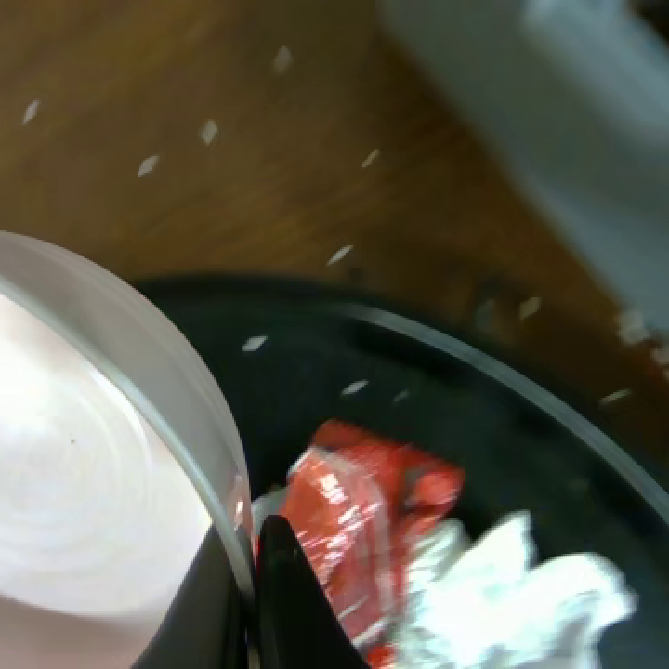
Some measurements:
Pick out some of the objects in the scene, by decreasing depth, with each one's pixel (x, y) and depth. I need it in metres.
- red plastic wrapper: [357, 504]; 0.179 m
- white crumpled tissue: [484, 604]; 0.179 m

